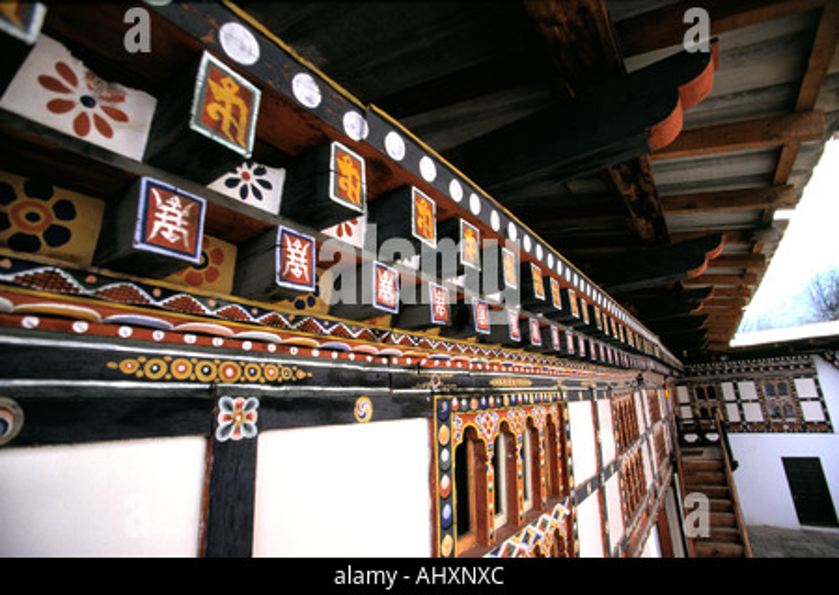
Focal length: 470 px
- In the actual world, the spot at pixel (x=92, y=387) is how far from the painted wooden beam at (x=591, y=127), in m? Return JSON.
- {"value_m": 1.778}
- Now determine: the spot at pixel (x=92, y=387) or the painted wooden beam at (x=591, y=127), which is farther from the camera? Return JSON.
- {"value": "painted wooden beam at (x=591, y=127)"}
- Say whether the spot at pixel (x=166, y=342) is located less than 0.6 m from the camera that shot this. Return JSON.
- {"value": false}
